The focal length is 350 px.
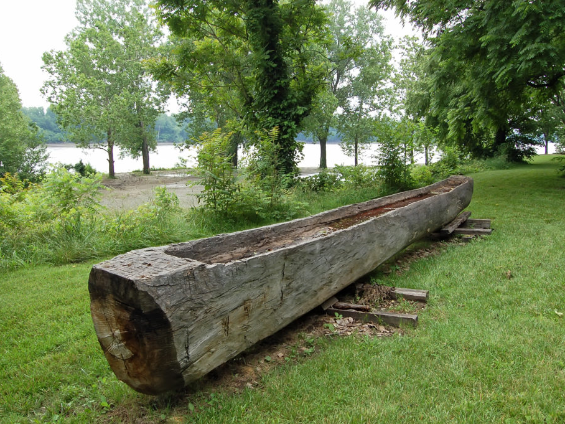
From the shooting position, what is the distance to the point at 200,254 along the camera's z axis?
2.71 metres

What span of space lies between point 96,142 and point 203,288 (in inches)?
1023

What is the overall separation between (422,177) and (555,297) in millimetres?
7033

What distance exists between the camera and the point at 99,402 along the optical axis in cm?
214

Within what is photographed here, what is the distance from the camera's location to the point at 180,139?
35.2 meters

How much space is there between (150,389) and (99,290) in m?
0.60

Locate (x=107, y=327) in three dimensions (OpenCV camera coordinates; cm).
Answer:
(-94, 62, 191)

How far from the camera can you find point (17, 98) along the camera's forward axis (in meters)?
23.2

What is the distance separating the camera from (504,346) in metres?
2.47

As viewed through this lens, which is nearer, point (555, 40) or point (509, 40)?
point (509, 40)

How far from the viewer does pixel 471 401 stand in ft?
6.45

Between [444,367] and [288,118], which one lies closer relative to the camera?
[444,367]

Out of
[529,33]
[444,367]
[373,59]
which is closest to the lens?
[444,367]

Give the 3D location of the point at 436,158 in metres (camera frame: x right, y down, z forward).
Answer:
(7.24, -2.52, 16.51)

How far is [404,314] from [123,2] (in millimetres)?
31971

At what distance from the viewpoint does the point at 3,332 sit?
3.05 meters

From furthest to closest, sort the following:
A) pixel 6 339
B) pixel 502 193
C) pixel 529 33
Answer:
pixel 502 193
pixel 529 33
pixel 6 339

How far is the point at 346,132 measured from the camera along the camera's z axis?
1188 inches

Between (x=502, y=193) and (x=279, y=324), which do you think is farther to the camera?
(x=502, y=193)

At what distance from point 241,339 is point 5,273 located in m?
4.08

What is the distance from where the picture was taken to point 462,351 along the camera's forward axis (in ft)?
8.04

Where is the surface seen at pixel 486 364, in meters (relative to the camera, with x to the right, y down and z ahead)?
(1.33, 0.99, 2.29)

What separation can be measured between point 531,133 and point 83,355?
69.0ft
